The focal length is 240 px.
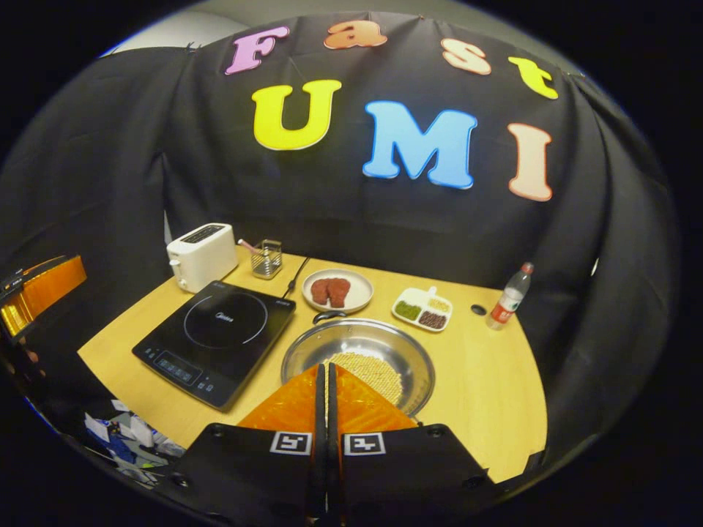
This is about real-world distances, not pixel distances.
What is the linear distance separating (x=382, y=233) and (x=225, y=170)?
25.73 inches

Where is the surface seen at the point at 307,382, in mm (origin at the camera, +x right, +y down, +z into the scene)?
(-22, 72, 109)

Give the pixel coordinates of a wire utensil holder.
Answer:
(267, 258)

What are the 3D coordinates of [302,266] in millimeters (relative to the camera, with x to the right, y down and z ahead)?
(-172, 13, 807)

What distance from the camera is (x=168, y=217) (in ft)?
2.728

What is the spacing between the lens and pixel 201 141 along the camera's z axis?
0.691 meters

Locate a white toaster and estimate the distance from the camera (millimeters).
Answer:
(201, 256), 563 millimeters

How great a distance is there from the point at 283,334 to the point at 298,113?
747 millimetres

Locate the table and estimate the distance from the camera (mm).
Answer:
(482, 395), 362 mm

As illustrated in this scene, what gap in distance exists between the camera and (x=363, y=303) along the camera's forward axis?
61.1 cm

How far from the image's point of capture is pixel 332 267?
2.720 feet

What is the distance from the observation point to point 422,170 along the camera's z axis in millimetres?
642

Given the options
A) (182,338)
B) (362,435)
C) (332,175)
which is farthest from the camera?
(332,175)

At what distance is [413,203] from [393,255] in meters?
0.213

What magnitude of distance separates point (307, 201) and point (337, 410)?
759 millimetres

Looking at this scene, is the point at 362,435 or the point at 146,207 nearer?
the point at 362,435

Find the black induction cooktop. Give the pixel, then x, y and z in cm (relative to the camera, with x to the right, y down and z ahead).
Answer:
[217,329], at (-27.6, 15.6, 41.6)

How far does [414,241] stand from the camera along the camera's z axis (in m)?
0.762

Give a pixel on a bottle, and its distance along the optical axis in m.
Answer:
(507, 296), 0.518 m

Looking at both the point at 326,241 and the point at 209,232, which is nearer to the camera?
the point at 209,232

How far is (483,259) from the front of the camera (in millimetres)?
733

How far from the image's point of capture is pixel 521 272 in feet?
1.619

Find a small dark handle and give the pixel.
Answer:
[328, 315]
